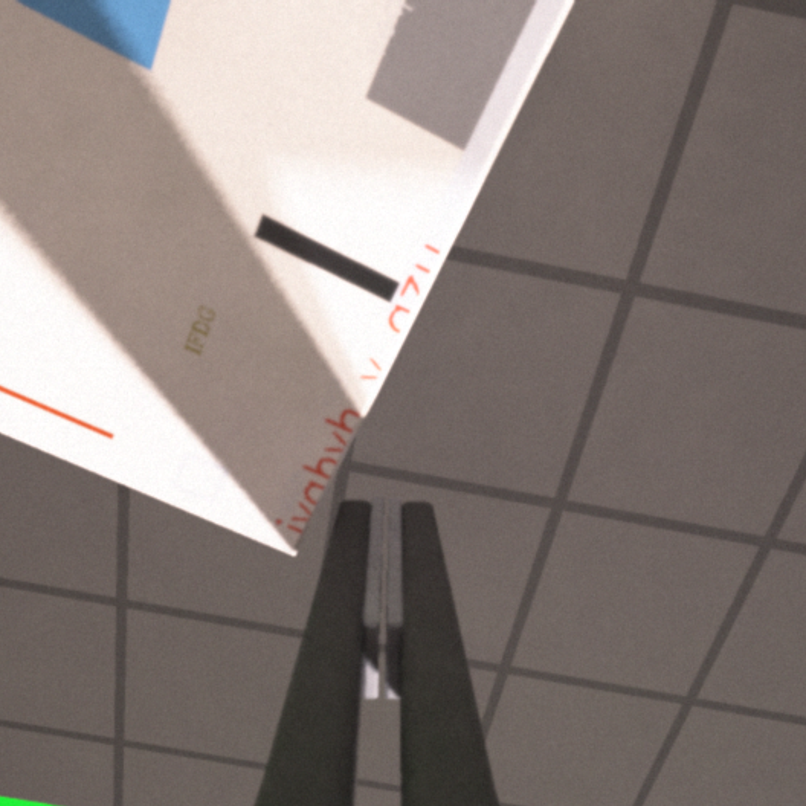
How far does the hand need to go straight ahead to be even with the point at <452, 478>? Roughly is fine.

4 centimetres.

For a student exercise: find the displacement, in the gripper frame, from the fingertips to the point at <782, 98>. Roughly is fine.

8 centimetres to the right / 8 centimetres up / 4 centimetres forward.

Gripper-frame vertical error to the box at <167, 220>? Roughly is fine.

6 centimetres up.

